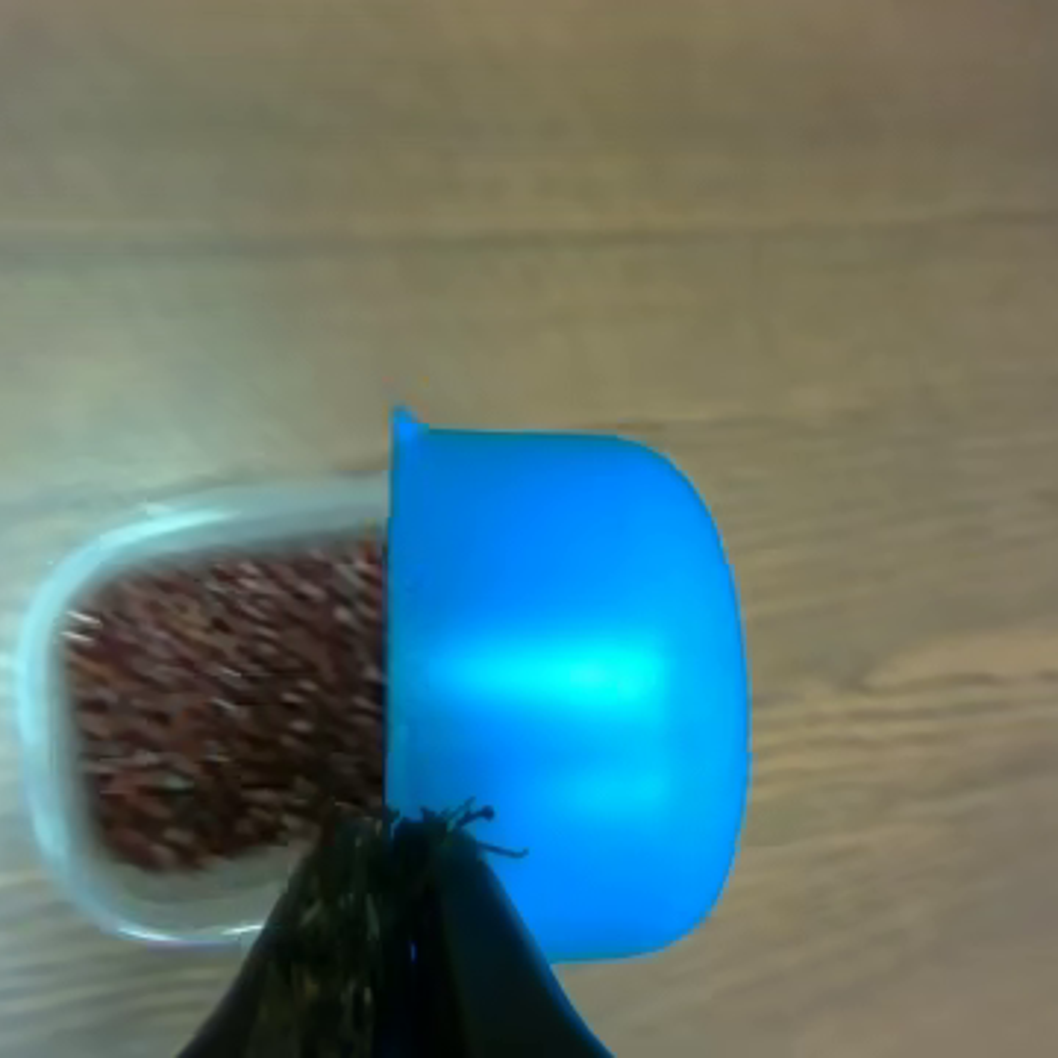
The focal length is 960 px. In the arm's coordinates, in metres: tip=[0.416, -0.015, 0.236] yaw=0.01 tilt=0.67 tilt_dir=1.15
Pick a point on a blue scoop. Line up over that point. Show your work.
Blue scoop: pixel (568, 674)
Where the gripper would land: (211, 750)
Error right in the picture ≈ 0.018 m
Error up in the picture ≈ 0.020 m
Picture right, in the arm's axes = (cos(yaw), sin(yaw)) = (cos(0.01), sin(0.01)) = (1.000, 0.010)
Picture up, in the arm's axes = (-sin(yaw), cos(yaw)) = (-0.010, 1.000)
Move = error right × picture right + error up × picture up = 0.018 × (1.000, 0.010) + 0.020 × (-0.010, 1.000) = (0.018, 0.020) m
Goal = tip + move = (0.416, -0.015) + (0.018, 0.020) = (0.434, 0.005) m
Length of the move = √(0.018² + 0.020²) = 0.027 m
Lined up before the move (within 0.02 m)? 0.027 ≥ 0.02, so no
